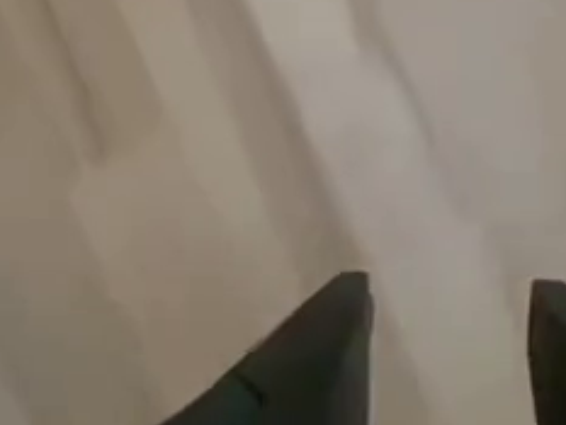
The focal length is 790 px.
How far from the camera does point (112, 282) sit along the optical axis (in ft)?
1.03

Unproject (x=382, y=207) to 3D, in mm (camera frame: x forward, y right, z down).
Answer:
(317, 41, -2)

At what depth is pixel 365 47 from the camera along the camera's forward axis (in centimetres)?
31.9

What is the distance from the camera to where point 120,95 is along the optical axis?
1.042 ft

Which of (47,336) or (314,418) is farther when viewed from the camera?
(47,336)

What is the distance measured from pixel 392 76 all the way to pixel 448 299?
0.09 meters

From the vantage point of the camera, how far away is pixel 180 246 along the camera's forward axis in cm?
31.6

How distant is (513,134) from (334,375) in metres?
0.26

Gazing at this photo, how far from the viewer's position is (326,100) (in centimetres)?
31.8

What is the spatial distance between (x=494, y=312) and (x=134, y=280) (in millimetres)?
142

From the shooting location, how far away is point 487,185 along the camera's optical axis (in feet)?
1.04

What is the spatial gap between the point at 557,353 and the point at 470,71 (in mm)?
245

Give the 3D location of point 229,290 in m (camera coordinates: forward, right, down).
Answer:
(0.315, -0.019, 0.030)

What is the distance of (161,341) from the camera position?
1.033 ft

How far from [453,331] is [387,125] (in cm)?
8.7

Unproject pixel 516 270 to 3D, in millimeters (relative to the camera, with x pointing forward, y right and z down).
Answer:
(316, 96, 24)

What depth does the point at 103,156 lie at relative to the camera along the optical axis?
1.039ft

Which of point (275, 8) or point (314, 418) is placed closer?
point (314, 418)

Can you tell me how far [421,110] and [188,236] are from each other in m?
0.11

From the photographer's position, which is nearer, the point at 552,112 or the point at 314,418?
the point at 314,418

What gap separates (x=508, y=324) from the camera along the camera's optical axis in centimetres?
31.5
